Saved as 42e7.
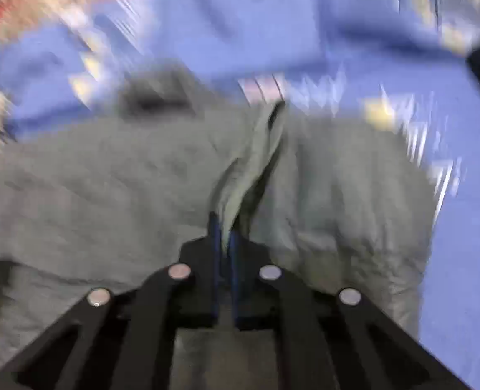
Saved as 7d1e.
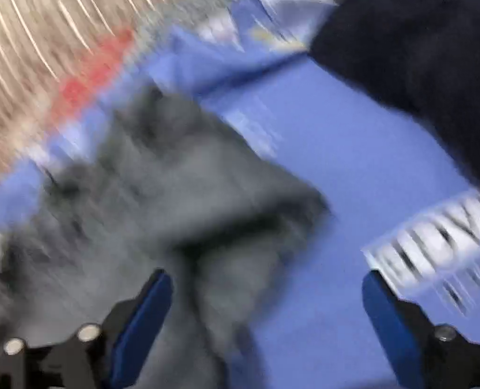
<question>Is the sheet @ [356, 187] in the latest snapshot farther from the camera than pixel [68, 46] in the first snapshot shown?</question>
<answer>no</answer>
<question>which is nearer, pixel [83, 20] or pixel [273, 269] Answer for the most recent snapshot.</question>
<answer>pixel [273, 269]</answer>
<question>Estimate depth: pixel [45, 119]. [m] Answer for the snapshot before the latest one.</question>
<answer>0.36 m</answer>
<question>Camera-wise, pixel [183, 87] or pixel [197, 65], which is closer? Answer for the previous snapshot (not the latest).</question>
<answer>pixel [183, 87]</answer>
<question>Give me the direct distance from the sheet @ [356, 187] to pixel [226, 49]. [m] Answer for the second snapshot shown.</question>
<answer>0.34 m</answer>
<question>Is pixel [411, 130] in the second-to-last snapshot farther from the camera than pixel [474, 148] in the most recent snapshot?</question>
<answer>yes</answer>
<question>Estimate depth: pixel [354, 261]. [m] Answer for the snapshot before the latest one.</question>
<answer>0.13 m</answer>
